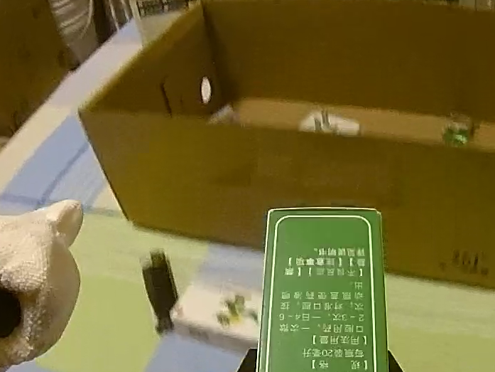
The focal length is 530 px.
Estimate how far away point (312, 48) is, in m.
0.520
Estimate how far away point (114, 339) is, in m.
0.392
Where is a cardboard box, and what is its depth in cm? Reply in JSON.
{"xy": [321, 184], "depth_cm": 35.9}
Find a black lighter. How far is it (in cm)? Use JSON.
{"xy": [158, 289], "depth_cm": 41.3}
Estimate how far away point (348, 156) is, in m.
0.332
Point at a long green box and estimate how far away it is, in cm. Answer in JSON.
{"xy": [324, 346], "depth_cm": 11.0}
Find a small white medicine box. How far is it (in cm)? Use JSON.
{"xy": [216, 312], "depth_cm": 36.6}
